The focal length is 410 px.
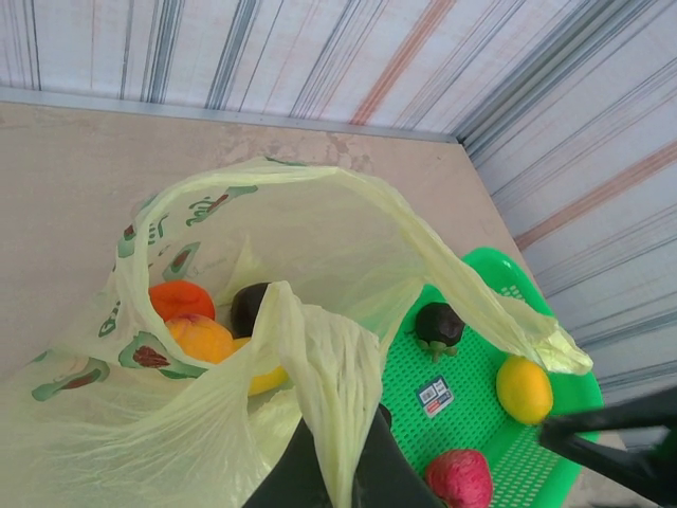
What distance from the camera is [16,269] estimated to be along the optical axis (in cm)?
36.6

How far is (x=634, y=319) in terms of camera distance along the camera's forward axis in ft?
2.262

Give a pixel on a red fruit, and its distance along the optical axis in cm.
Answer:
(457, 477), 41.2 cm

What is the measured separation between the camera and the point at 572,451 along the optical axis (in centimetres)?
19.2

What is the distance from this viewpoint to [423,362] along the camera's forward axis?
537 millimetres

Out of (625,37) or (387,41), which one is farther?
(625,37)

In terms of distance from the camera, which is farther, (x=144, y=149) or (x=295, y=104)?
(x=295, y=104)

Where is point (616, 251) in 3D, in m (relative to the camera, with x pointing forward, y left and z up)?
(0.703, -0.486, 0.000)

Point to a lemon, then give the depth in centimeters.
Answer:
(524, 388), 53.0 centimeters

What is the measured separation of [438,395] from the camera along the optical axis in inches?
20.53

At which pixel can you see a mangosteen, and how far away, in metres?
[436,327], 0.522 metres

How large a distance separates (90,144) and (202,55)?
0.178 m

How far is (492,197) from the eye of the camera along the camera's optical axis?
886 mm

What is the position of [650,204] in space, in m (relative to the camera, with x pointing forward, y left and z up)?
(0.659, -0.511, 0.075)

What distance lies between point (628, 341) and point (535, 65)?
1.704 feet

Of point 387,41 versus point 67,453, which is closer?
point 67,453

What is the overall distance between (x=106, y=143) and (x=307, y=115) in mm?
326

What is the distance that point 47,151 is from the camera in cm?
43.1

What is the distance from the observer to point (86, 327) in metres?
0.359

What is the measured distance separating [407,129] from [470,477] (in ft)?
2.065
